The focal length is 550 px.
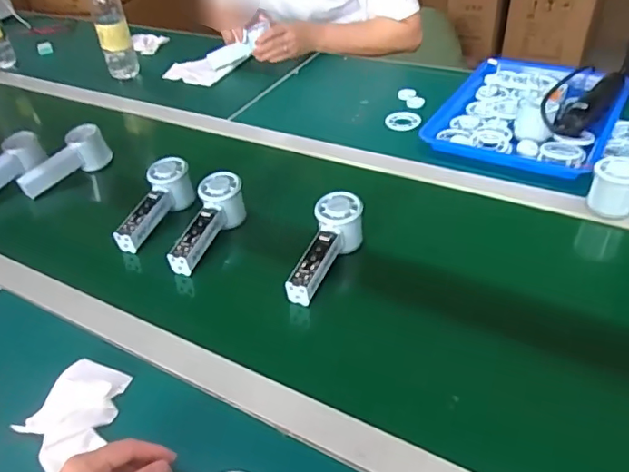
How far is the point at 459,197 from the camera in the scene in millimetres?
797

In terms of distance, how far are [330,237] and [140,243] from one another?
0.26 m

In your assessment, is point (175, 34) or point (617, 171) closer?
point (617, 171)

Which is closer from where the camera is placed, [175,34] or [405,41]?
[405,41]

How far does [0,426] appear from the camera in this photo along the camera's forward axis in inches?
20.45

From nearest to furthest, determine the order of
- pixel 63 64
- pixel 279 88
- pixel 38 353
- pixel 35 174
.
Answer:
pixel 38 353
pixel 35 174
pixel 279 88
pixel 63 64

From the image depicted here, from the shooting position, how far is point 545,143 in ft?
2.73

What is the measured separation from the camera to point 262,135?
94.9cm

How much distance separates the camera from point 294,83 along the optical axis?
3.726ft

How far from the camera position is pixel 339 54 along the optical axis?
120.2cm

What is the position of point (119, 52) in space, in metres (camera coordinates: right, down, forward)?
(-0.412, -0.387, 1.148)

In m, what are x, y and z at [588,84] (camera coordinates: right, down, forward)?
(0.455, -0.251, 0.935)

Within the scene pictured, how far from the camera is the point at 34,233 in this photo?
3.006ft

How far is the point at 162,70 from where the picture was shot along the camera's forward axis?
1.20 meters

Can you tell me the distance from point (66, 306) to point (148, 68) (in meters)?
0.55

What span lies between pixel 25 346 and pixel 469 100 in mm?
790

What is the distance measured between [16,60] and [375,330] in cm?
113.5

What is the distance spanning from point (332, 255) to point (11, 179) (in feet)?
1.88

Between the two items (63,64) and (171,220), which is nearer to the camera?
(171,220)

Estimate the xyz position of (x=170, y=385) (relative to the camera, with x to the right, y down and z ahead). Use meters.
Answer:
(-0.140, 0.145, 0.524)

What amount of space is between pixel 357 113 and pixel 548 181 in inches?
14.36

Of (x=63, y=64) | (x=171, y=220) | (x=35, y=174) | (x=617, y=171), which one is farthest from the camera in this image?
(x=63, y=64)

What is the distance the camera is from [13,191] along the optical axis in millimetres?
868
